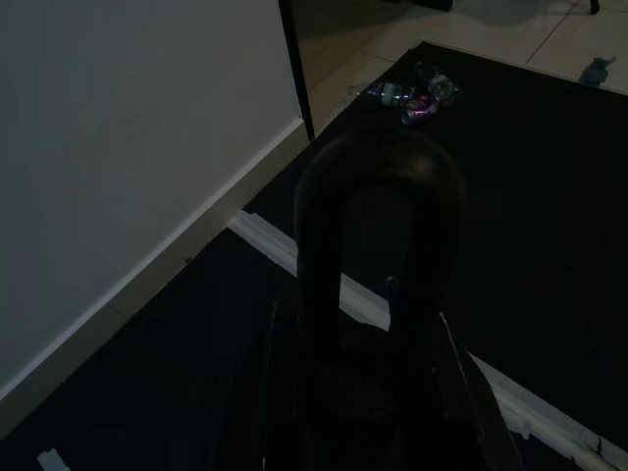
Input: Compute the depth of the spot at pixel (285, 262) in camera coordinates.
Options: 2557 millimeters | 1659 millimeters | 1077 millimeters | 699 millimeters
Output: 1077 millimeters
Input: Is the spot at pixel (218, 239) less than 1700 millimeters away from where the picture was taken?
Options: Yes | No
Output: Yes
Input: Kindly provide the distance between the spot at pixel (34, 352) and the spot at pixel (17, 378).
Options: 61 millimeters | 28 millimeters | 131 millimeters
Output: 61 millimeters
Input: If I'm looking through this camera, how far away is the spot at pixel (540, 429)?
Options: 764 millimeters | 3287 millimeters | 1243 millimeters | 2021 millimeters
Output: 764 millimeters
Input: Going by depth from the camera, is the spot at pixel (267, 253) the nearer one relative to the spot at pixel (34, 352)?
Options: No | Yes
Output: No
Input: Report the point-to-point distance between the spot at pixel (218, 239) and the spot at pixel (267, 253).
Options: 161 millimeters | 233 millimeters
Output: 161 millimeters
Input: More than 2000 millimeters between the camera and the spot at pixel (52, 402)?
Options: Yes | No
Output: No
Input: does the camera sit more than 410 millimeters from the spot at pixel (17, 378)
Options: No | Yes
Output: Yes
